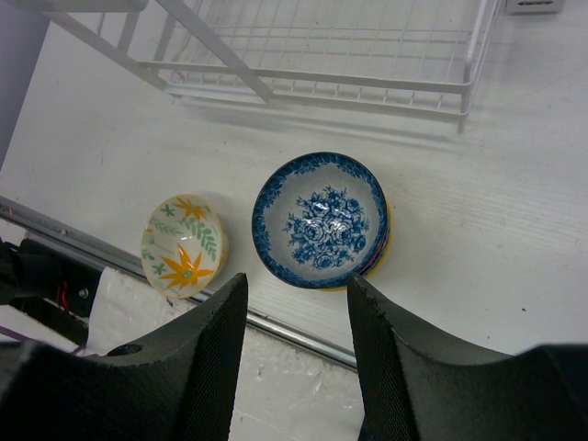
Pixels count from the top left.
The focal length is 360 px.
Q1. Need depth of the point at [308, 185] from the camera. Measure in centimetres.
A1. 33.3

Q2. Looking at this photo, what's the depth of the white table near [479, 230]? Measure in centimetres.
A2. 34.4

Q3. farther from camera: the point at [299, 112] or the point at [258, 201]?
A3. point at [299, 112]

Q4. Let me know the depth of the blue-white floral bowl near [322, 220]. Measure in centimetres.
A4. 33.9

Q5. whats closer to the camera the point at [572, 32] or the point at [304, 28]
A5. point at [572, 32]

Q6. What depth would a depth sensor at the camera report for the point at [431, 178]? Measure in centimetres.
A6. 36.7

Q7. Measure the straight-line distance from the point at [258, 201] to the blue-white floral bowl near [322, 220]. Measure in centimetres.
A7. 6.2

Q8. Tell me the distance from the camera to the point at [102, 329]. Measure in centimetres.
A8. 50.3

